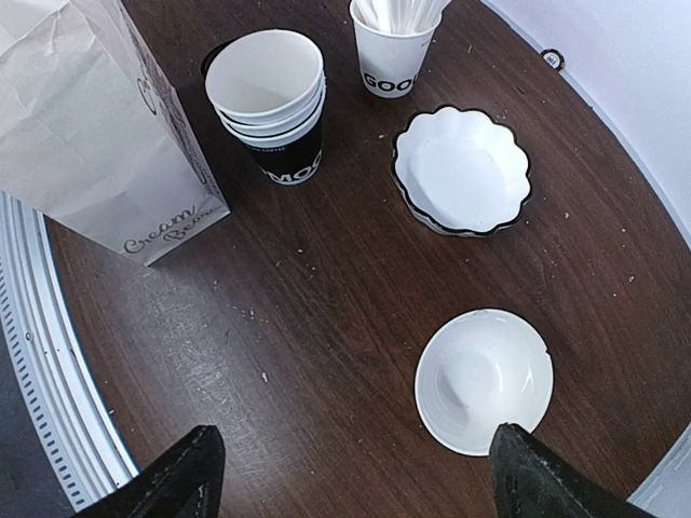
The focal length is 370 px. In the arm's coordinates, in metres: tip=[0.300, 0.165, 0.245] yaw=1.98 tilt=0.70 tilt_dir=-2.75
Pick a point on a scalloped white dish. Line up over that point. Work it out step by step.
Scalloped white dish: pixel (461, 166)
Spot straight below the gripper: (353, 389)
Gap right in the picture ≈ 0.116 m
Gap up in the picture ≈ 0.217 m
Picture right, in the arm's axes = (cos(yaw), sin(yaw)) = (cos(1.98), sin(1.98)) = (-0.398, 0.917)
Picture up, in the arm's axes = (-sin(yaw), cos(yaw)) = (-0.917, -0.398)
Move = gap right * picture right + gap up * picture up = 0.116 * (-0.398, 0.917) + 0.217 * (-0.917, -0.398) = (-0.245, 0.020) m
Target = tip + move = (0.300, 0.165) + (-0.245, 0.020) = (0.055, 0.185) m
Length of the move = sqrt((-0.245)^2 + 0.020^2) = 0.246 m
Already lined up (within 0.02 m)? 0.246 >= 0.02, so no
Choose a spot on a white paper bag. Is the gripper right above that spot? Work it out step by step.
White paper bag: pixel (102, 153)
Spot straight below the gripper: (353, 389)
Gap right in the picture ≈ -0.157 m
Gap up in the picture ≈ 0.143 m
Picture right, in the arm's axes = (cos(yaw), sin(yaw)) = (cos(1.98), sin(1.98)) = (-0.398, 0.917)
Picture up, in the arm's axes = (-sin(yaw), cos(yaw)) = (-0.917, -0.398)
Move = gap right * picture right + gap up * picture up = -0.157 * (-0.398, 0.917) + 0.143 * (-0.917, -0.398) = (-0.069, -0.201) m
Target = tip + move = (0.300, 0.165) + (-0.069, -0.201) = (0.231, -0.036) m
Length of the move = sqrt((-0.069)^2 + (-0.201)^2) = 0.213 m
Lined up (within 0.02 m)? 0.213 >= 0.02, so no
